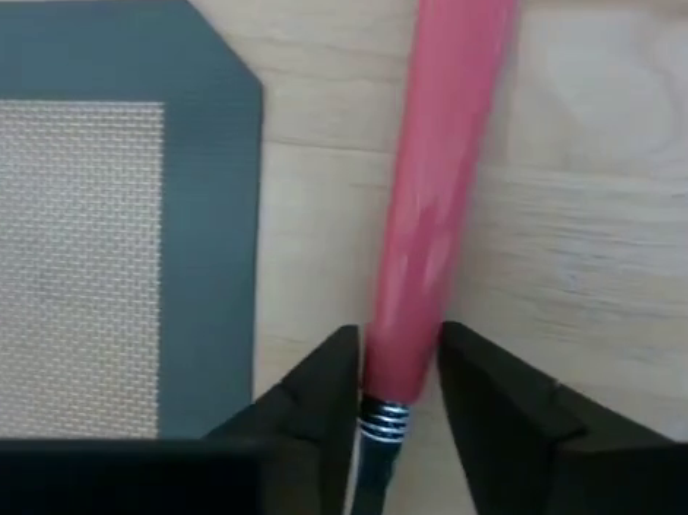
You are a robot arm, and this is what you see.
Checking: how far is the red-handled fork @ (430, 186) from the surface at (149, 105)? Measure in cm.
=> 7.1 cm.
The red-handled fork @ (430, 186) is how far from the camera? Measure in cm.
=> 9.3 cm.
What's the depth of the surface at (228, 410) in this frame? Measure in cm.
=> 11.7 cm.
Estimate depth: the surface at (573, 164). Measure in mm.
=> 98 mm.
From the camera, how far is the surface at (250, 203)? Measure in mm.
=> 111 mm.
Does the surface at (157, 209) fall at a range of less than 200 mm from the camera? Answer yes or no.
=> Yes.
